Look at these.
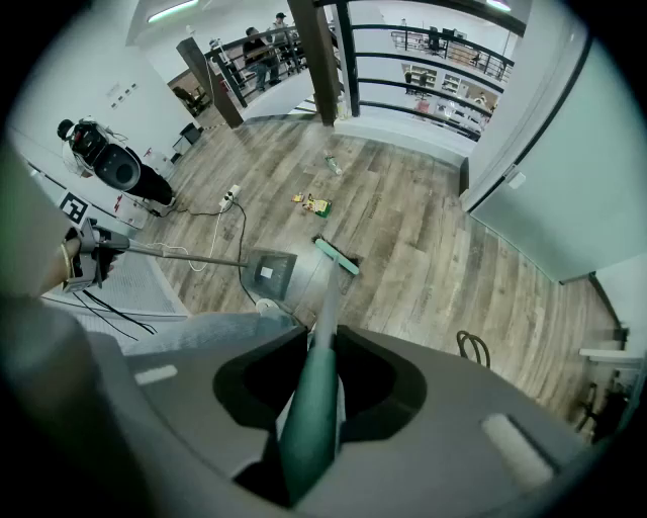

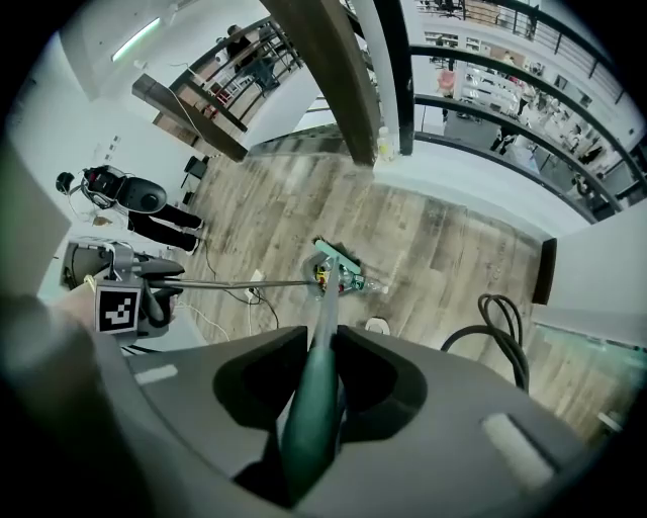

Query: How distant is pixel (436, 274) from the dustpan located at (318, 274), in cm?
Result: 58.7 centimeters
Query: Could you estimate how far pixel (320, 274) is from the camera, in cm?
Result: 82.7 centimeters
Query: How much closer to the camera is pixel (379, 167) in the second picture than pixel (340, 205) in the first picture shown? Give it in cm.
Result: 17.3 centimeters
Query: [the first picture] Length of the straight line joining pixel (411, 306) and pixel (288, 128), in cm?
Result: 179.3 centimeters
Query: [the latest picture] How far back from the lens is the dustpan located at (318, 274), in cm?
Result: 83.1 centimeters
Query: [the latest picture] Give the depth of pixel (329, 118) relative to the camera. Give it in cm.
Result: 231.3 centimeters
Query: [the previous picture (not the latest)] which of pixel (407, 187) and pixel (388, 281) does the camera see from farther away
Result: pixel (407, 187)
